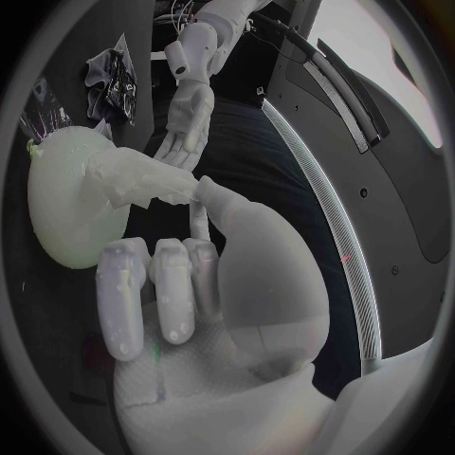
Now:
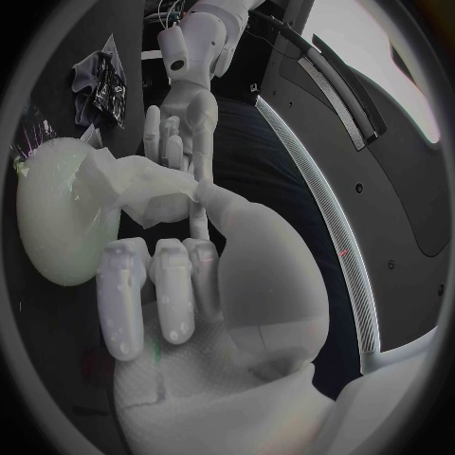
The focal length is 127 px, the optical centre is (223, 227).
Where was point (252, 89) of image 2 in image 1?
[258, 92]
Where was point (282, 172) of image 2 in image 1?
[286, 175]
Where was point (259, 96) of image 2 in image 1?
[265, 99]
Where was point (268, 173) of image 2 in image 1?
[273, 176]
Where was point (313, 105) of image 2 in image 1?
[318, 109]
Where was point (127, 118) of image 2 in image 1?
[137, 116]
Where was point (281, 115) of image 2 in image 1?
[286, 118]
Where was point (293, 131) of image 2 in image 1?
[298, 134]
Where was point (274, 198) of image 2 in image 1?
[278, 200]
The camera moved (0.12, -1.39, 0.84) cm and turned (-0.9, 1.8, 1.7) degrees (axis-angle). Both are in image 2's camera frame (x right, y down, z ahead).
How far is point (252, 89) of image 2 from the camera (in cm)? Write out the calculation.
In image 1: (258, 92)
Lens distortion: too large to triangulate
Estimated depth ~ 195.5 cm
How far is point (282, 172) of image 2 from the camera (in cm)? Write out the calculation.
In image 1: (286, 175)
Lens distortion: too large to triangulate
Estimated depth ~ 130.5 cm
